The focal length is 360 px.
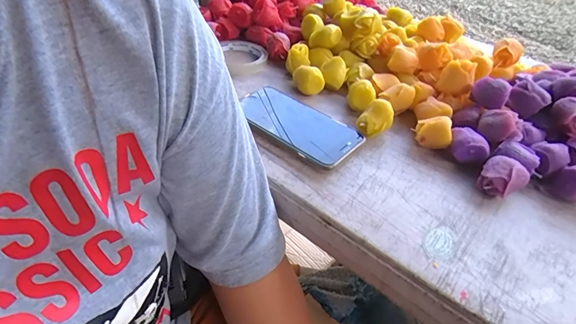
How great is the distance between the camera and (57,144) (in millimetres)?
183

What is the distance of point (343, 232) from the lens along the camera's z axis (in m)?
0.332

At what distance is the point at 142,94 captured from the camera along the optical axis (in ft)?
0.685

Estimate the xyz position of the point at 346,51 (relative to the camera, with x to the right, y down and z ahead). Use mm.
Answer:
(85, -162, 532)

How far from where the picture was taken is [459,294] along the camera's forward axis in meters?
0.287

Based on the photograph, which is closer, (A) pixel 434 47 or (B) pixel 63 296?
(B) pixel 63 296

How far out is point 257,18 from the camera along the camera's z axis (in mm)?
574

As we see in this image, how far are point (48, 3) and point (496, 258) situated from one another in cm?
36.4

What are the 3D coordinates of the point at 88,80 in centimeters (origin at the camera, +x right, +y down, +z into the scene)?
(-10.6, -4.3, 19.2)

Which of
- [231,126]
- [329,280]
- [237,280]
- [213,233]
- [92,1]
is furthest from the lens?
[329,280]

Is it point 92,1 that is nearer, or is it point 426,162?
point 92,1

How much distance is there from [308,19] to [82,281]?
463 millimetres

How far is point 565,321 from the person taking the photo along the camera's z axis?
27.5cm

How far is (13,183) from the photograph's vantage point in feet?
0.597

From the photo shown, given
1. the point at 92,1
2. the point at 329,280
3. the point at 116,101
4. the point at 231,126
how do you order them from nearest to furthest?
1. the point at 92,1
2. the point at 116,101
3. the point at 231,126
4. the point at 329,280

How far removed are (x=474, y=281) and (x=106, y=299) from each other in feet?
0.910

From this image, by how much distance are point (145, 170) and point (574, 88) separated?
0.472 metres

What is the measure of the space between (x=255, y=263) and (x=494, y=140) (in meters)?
0.289

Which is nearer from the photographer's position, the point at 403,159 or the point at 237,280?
the point at 237,280

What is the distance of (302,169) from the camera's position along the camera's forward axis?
1.243 feet

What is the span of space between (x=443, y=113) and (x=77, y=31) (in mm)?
374

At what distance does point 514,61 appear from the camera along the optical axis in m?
0.509

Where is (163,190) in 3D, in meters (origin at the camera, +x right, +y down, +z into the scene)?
(-0.093, 0.021, 0.272)
